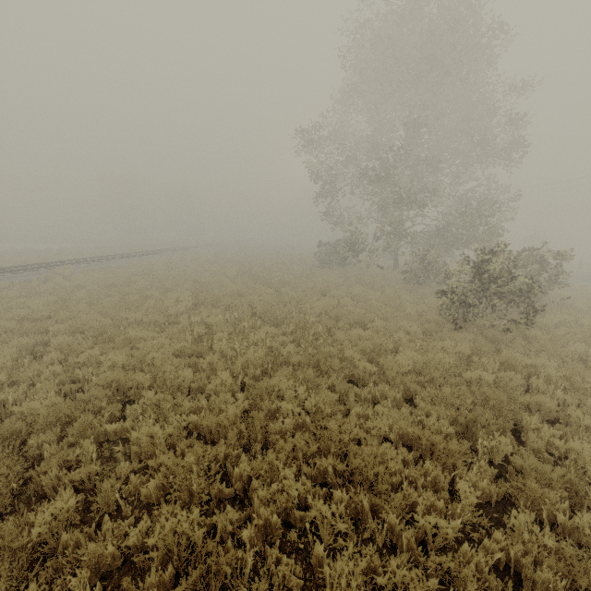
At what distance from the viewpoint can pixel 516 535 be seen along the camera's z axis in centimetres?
351

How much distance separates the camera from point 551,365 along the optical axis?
7.47 m

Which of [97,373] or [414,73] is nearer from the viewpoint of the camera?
[97,373]

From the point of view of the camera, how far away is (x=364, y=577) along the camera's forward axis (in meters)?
2.88

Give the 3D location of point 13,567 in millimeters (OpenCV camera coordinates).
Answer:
(-2978, 2871, 3119)

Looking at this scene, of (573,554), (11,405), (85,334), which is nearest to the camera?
(573,554)

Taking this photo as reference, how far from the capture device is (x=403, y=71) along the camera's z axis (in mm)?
17344

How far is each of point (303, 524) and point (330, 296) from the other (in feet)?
38.1

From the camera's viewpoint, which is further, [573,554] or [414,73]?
[414,73]

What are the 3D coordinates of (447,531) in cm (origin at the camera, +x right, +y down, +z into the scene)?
(173, 269, 337)

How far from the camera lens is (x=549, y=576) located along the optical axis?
303 centimetres

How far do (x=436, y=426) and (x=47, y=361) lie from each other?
906 centimetres

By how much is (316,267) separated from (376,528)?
22824mm

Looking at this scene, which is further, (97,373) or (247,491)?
(97,373)

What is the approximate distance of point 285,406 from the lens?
5.62 meters

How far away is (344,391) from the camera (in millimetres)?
6445

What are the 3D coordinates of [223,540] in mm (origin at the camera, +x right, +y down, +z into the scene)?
(-870, 2980, 3592)

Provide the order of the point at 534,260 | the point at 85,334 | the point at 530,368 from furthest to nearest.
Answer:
the point at 534,260
the point at 85,334
the point at 530,368

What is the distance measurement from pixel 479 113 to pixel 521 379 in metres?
21.2

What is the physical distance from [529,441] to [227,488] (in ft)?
16.6

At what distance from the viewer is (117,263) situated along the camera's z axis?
24.6 meters

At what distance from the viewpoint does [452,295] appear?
10977 millimetres
